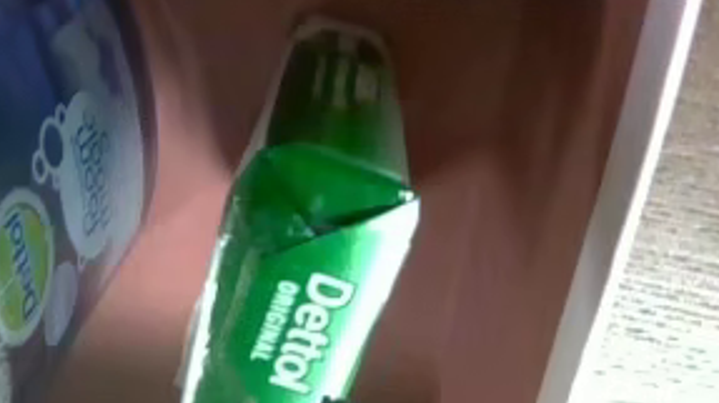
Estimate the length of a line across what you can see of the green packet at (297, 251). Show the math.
True size ≈ 2.5 cm
Opposite edges: (222, 226), (391, 283)
Apparent size = √((391 - 222)² + (283 - 226)²) = 178 px
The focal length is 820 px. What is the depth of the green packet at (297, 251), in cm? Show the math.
Depth = focal length × true size / apparent size = 820 × 2.5 / 178 = 11.5 cm
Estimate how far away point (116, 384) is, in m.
0.24
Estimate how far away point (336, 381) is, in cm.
11.5
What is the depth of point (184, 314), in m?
0.23
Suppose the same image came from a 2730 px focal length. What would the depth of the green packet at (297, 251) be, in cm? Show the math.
Depth = focal length × true size / apparent size = 2730 × 2.5 / 178 = 38.3 cm
